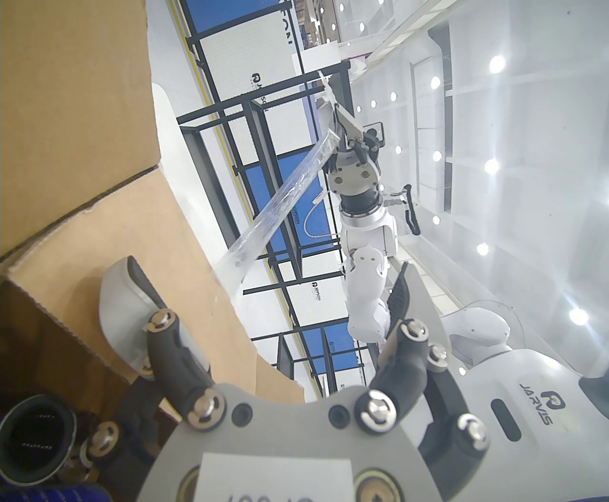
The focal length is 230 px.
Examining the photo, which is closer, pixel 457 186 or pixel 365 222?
pixel 365 222

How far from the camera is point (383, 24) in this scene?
11.651 feet

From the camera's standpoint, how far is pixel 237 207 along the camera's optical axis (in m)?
2.960

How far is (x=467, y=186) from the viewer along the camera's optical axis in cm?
397.3

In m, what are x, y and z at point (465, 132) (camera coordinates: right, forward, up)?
(2.951, 3.666, 2.080)

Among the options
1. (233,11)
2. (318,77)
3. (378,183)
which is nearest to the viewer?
(378,183)

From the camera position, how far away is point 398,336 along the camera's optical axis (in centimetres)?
7.6

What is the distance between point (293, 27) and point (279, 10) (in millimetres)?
206

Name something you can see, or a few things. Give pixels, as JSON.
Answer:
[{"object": "black tube", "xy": [35, 427]}]

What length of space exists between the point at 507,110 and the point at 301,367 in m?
4.933

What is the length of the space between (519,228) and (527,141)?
1336mm

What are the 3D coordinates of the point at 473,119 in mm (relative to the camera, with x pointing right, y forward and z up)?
(2965, 3484, 2214)

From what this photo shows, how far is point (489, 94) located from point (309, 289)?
4.023m

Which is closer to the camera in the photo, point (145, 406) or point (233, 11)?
point (145, 406)

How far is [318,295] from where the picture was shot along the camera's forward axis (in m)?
3.678

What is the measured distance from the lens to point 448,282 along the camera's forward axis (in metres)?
4.861

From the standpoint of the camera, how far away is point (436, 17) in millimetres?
3058

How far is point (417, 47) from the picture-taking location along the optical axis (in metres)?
3.702
